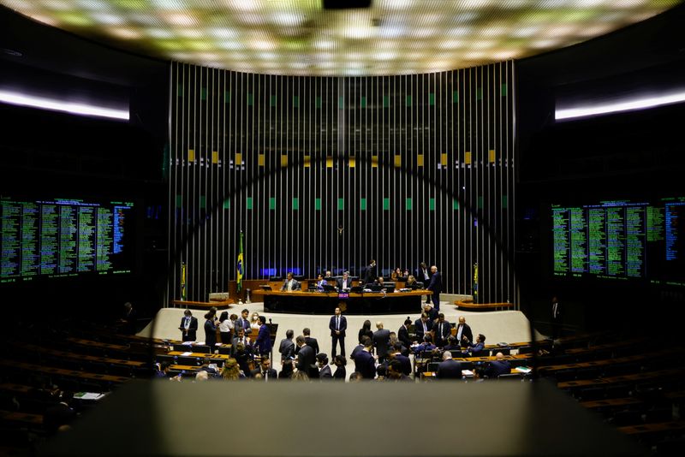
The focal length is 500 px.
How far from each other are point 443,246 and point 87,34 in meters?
12.4

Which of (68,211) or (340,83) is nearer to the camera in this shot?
(68,211)

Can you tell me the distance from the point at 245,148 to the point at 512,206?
30.0 feet

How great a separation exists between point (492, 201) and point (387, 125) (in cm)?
453

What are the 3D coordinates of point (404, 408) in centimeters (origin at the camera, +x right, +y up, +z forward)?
(19, -54, 150)

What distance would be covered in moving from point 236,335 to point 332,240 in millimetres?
8504

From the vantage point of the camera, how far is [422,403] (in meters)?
1.56

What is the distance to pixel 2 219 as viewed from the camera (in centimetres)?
1105

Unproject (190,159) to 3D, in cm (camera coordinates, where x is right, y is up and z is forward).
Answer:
(-503, 228, 1659)

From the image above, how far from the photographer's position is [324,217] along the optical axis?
1806 centimetres

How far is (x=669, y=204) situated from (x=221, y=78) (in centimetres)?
1368

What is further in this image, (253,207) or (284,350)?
(253,207)

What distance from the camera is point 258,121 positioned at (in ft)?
57.5

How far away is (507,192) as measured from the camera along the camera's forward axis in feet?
52.9

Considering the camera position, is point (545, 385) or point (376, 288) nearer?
point (545, 385)

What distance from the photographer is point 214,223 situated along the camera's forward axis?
17.1m

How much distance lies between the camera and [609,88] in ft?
46.9

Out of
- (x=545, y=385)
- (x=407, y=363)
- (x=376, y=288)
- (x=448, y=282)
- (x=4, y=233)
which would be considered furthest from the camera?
(x=448, y=282)

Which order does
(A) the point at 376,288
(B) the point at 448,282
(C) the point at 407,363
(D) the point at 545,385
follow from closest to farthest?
1. (D) the point at 545,385
2. (C) the point at 407,363
3. (A) the point at 376,288
4. (B) the point at 448,282

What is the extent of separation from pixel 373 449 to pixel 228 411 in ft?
1.65

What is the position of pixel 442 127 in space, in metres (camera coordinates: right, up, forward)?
(3.42, 3.45, 17.20)

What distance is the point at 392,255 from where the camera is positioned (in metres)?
17.8

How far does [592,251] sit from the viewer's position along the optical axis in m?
12.8
